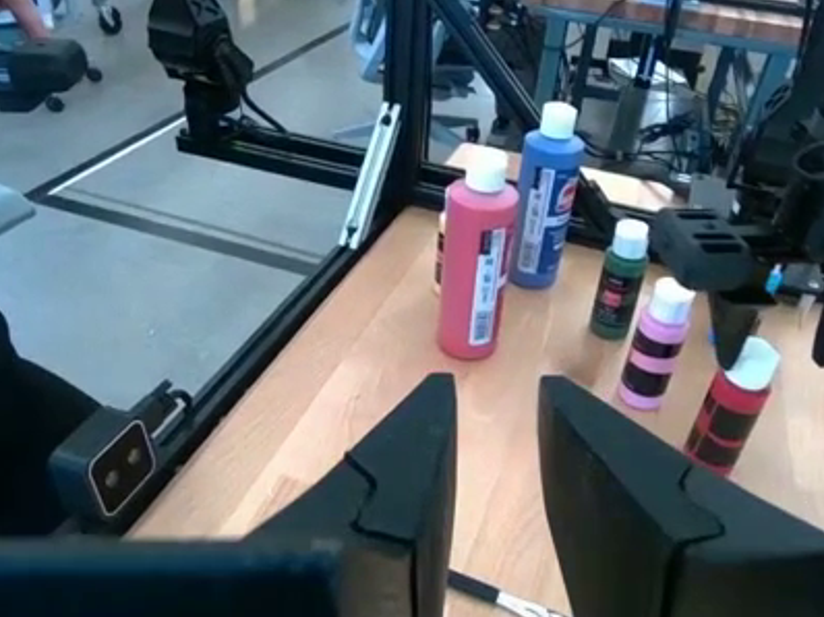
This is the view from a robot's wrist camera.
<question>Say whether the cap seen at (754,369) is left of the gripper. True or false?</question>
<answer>False</answer>
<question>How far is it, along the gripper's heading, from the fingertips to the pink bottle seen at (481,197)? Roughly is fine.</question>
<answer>Roughly 0.35 meters</answer>
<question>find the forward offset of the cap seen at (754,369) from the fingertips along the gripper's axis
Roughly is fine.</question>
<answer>Roughly 0.26 meters</answer>
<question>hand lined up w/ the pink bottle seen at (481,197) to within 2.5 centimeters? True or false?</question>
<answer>False</answer>
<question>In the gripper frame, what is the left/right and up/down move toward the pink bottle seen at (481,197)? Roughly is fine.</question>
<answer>0.02 meters right and 0.05 meters down</answer>
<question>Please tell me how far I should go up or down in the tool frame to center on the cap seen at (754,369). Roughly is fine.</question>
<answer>0.13 meters down</answer>
